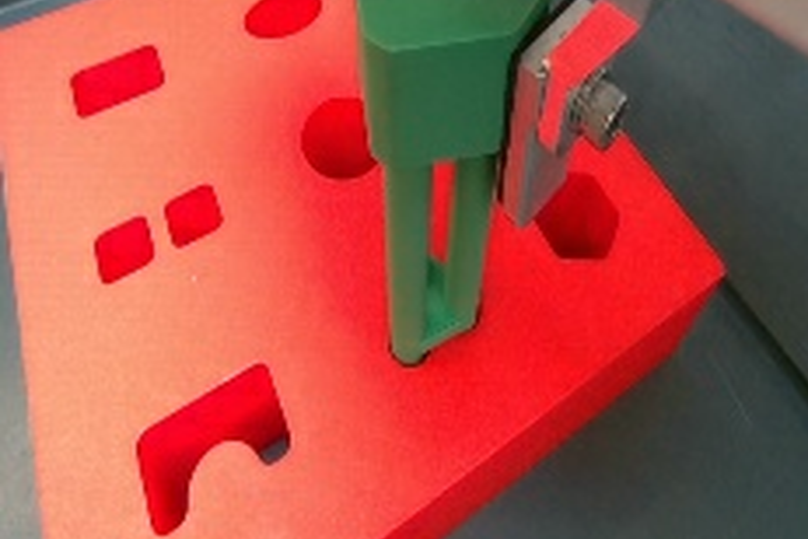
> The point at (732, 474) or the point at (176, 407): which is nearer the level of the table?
The point at (732, 474).
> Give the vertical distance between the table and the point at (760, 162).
36 millimeters.
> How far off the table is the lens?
217 millimeters.
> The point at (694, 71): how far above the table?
39 millimeters.
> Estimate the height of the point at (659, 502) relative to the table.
0 millimeters.
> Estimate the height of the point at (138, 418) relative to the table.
50 millimeters.
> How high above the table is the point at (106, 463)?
50 millimeters.
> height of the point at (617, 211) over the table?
49 millimeters.
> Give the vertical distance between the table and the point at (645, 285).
49 millimeters.
